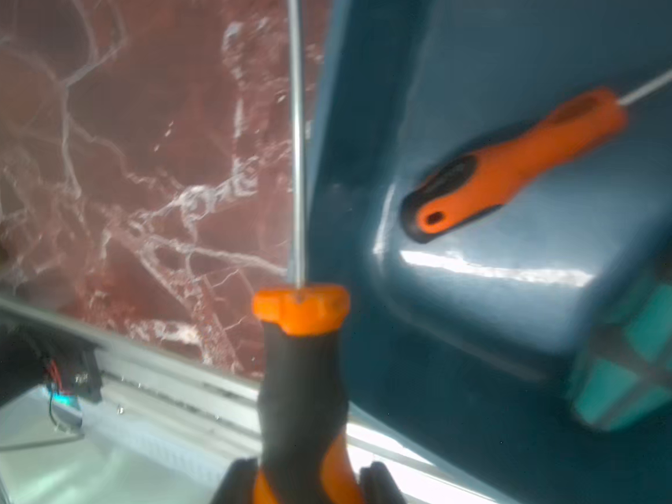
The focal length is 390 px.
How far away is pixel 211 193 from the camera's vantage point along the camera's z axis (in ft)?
0.810

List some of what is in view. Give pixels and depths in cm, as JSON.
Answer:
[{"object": "storage box", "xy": [492, 273], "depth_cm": 18.7}]

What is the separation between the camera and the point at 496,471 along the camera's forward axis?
0.512 feet

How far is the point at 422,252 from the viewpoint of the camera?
0.197 meters

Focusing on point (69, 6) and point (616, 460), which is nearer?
point (616, 460)

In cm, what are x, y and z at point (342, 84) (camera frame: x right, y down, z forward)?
(0.1, -5.2, 13.1)

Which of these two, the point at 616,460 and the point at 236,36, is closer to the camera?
the point at 616,460

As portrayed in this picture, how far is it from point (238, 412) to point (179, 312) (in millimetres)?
88

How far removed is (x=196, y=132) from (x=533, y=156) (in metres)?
0.184

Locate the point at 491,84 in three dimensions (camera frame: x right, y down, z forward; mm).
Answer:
(61, -63, 163)

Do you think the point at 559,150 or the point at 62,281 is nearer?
the point at 559,150

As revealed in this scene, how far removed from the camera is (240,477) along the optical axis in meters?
0.072

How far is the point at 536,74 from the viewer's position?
0.157m

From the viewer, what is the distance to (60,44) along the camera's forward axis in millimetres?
258

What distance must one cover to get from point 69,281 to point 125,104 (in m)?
0.194

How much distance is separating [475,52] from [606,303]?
0.111 meters

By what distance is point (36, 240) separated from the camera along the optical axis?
0.354m

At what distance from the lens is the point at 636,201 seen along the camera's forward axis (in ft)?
0.517
